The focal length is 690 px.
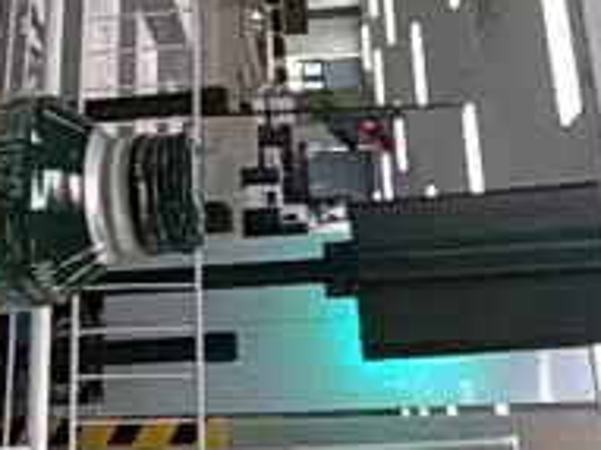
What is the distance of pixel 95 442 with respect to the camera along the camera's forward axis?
6.410 feet

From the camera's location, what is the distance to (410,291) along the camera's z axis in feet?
4.499

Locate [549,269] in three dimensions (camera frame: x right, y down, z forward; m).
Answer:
(0.483, 0.089, 1.393)

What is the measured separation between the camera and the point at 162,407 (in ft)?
6.705

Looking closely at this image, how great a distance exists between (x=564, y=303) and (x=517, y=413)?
703 millimetres

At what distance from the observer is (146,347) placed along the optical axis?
1563 millimetres

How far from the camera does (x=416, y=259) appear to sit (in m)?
1.341

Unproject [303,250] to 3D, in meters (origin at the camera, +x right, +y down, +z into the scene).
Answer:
(0.004, 0.082, 2.188)

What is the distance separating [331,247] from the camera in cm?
135.7

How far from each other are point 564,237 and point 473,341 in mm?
270

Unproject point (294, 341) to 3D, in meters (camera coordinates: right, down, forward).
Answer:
(-0.024, 0.355, 2.074)

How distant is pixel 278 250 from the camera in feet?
7.181

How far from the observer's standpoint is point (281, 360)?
6.750ft

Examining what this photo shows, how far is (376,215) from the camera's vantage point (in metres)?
1.452
